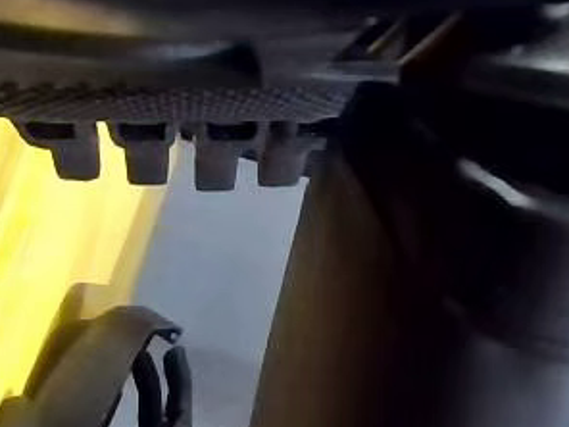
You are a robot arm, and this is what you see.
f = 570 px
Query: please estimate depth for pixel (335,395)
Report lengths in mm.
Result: 67 millimeters.
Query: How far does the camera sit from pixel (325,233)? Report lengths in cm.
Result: 7.3 centimeters.
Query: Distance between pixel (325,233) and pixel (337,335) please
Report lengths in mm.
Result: 13 millimeters.
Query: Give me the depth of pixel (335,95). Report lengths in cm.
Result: 6.8 centimeters.
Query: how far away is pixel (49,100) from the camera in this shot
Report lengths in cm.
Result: 6.8 centimeters.
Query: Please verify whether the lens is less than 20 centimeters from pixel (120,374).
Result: No.
